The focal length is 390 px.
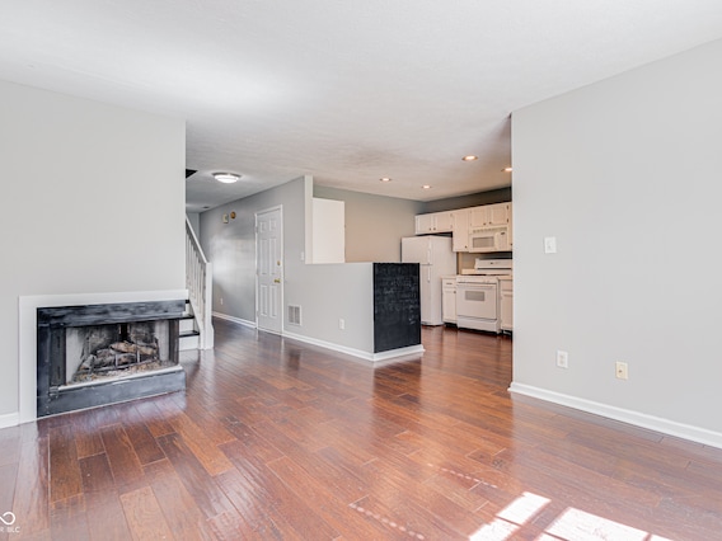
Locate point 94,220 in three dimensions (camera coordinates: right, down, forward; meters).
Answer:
(-2.12, -0.40, 3.21)

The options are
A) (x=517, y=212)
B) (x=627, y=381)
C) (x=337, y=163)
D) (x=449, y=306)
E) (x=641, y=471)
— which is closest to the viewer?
(x=641, y=471)

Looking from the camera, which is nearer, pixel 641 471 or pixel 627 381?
pixel 641 471

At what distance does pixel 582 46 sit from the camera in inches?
90.4

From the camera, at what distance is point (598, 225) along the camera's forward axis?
275 centimetres

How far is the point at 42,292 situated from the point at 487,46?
11.7 ft

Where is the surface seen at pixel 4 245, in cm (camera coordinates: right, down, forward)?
(-253, -18, 289)

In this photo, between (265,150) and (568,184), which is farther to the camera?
(265,150)

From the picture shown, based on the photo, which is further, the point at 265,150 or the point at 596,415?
the point at 265,150

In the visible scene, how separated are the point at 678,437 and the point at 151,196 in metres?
4.30

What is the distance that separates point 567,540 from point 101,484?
2.18 m

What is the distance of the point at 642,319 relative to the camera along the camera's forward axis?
2.54 metres

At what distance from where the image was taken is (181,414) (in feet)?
9.67

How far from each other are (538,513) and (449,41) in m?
2.51

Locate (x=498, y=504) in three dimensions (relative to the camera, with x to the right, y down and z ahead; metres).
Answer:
(0.63, 1.07, 1.74)

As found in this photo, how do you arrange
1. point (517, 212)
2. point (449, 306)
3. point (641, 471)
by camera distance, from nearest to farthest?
point (641, 471)
point (517, 212)
point (449, 306)

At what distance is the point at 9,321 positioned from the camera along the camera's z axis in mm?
2892

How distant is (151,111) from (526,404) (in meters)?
3.91

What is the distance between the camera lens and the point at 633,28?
6.92ft

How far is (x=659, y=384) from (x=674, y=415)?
0.66 feet

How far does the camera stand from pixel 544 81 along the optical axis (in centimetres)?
275

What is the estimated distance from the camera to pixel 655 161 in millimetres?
2471

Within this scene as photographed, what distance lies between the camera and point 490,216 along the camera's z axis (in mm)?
6381
